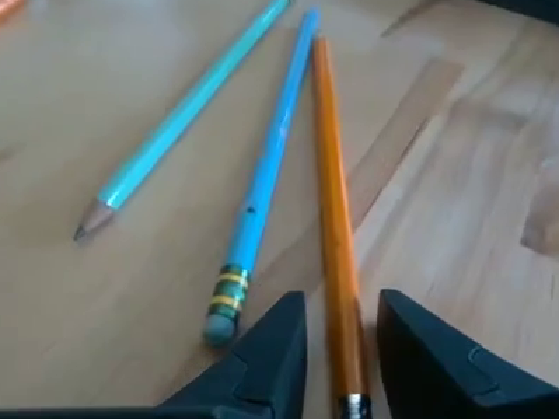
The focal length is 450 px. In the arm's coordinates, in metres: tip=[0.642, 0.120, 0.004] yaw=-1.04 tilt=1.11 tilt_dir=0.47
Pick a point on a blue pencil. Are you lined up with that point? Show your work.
Blue pencil: pixel (268, 161)
Going straight down, the gripper lands at: (339, 309)
Error right in the image: about -0.019 m
Error up in the image: about 0.052 m
Image right, in the arm's axes = (cos(yaw), sin(yaw)) = (cos(-1.04), sin(-1.04)) = (0.506, -0.862)
Image up, in the arm's axes = (-sin(yaw), cos(yaw)) = (0.862, 0.506)
Move = error right * image right + error up * image up = -0.019 * (0.506, -0.862) + 0.052 * (0.862, 0.506) = (0.035, 0.043) m
New position = tip + move = (0.642, 0.120) + (0.035, 0.043) = (0.677, 0.163) m
Length of the move = sqrt(0.035^2 + 0.043^2) = 0.055 m
Lined up (within 0.02 m)? 0.055 >= 0.02, so no
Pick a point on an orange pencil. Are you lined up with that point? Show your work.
Orange pencil: pixel (329, 217)
Going straight down, the gripper lands at: (339, 309)
Error right in the image: about -0.002 m
Error up in the image: about 0.029 m
Image right, in the arm's axes = (cos(yaw), sin(yaw)) = (cos(-1.04), sin(-1.04)) = (0.506, -0.862)
Image up, in the arm's axes = (-sin(yaw), cos(yaw)) = (0.862, 0.506)
Move = error right * image right + error up * image up = -0.002 * (0.506, -0.862) + 0.029 * (0.862, 0.506) = (0.024, 0.016) m
New position = tip + move = (0.642, 0.120) + (0.024, 0.016) = (0.666, 0.136) m
Length of the move = sqrt(0.024^2 + 0.016^2) = 0.029 m
Lined up (within 0.02 m)? 0.029 >= 0.02, so no
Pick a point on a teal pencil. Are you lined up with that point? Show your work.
Teal pencil: pixel (189, 112)
Going straight down, the gripper lands at: (339, 309)
Error right in the image: about -0.047 m
Error up in the image: about 0.075 m
Image right, in the arm's axes = (cos(yaw), sin(yaw)) = (cos(-1.04), sin(-1.04)) = (0.506, -0.862)
Image up, in the arm's axes = (-sin(yaw), cos(yaw)) = (0.862, 0.506)
Move = error right * image right + error up * image up = -0.047 * (0.506, -0.862) + 0.075 * (0.862, 0.506) = (0.041, 0.078) m
New position = tip + move = (0.642, 0.120) + (0.041, 0.078) = (0.683, 0.198) m
Length of the move = sqrt(0.041^2 + 0.078^2) = 0.088 m
Lined up (within 0.02 m)? 0.088 >= 0.02, so no
